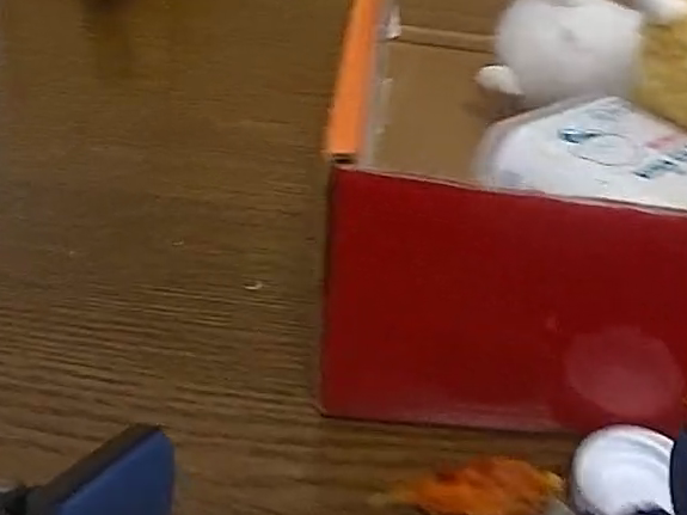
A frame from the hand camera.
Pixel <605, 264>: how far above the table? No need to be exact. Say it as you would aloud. two inches
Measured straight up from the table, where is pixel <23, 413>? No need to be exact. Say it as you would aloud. zero inches
